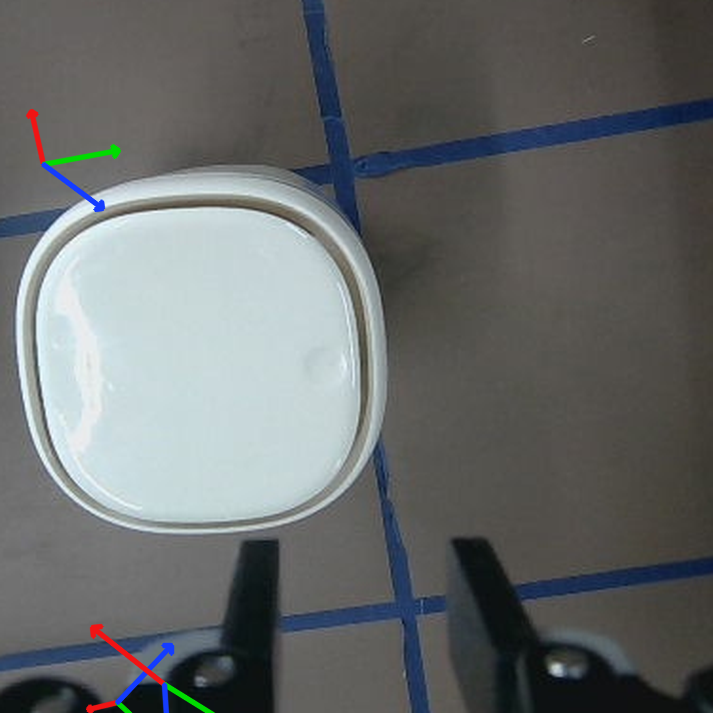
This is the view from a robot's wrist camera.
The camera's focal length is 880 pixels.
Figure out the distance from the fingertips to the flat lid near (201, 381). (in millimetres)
157 mm.

